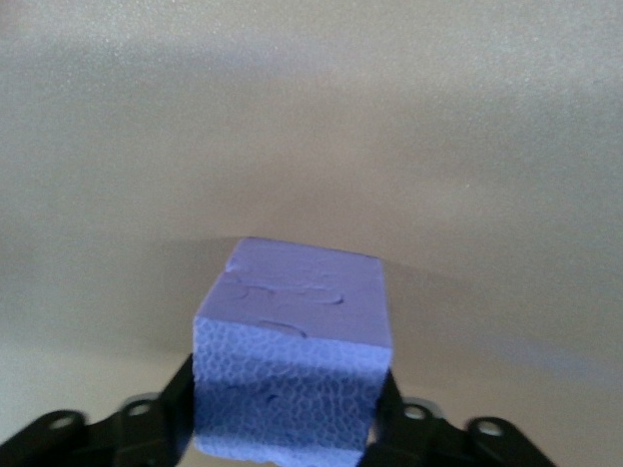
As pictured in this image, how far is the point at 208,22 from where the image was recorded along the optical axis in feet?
0.437

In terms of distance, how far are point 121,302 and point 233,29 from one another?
0.429 feet

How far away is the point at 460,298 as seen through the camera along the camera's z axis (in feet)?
0.545

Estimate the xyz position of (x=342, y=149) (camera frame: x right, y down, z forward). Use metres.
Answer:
(0.012, -0.032, 0.146)

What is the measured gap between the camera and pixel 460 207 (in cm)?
15.1

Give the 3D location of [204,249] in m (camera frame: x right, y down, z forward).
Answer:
(-0.047, 0.007, 0.168)

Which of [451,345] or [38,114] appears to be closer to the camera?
[38,114]

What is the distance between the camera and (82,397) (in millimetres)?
209

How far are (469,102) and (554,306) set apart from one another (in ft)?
0.314

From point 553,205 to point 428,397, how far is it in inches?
4.19

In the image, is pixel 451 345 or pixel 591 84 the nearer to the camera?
pixel 591 84

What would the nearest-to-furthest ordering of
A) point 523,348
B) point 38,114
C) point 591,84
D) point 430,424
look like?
1. point 430,424
2. point 591,84
3. point 38,114
4. point 523,348

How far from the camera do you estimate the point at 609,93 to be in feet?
0.430

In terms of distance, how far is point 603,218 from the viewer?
0.148 m

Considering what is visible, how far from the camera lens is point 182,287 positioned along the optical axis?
17.6 cm

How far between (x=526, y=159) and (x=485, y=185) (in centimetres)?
1.7

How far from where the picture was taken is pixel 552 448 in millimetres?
194

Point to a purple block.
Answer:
[294,368]
